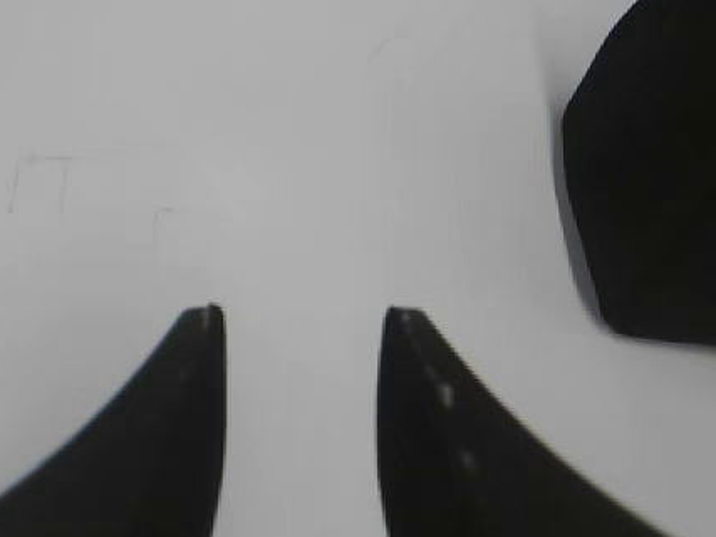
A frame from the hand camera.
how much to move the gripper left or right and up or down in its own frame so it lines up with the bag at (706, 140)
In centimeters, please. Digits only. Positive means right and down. (17.5, 4.9)
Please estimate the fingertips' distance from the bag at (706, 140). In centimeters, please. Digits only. 29.7
